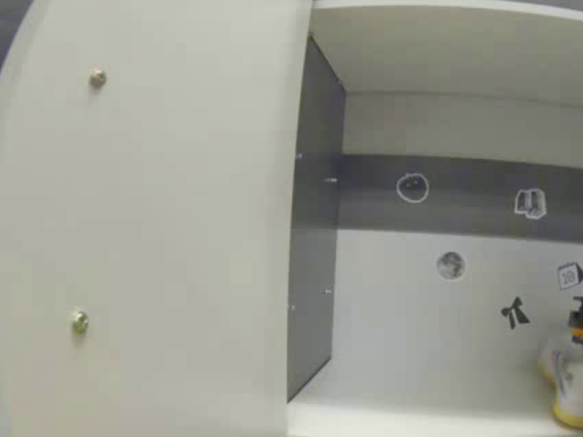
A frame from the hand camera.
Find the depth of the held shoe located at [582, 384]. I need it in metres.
roughly 0.301 metres

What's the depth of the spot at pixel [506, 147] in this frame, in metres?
roughly 0.539 metres

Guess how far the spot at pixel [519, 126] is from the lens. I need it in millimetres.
roughly 536 millimetres

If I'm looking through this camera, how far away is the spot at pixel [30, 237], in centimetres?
roughly 12.8 centimetres

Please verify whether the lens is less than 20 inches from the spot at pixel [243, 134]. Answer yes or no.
yes

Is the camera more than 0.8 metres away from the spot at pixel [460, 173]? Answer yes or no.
no

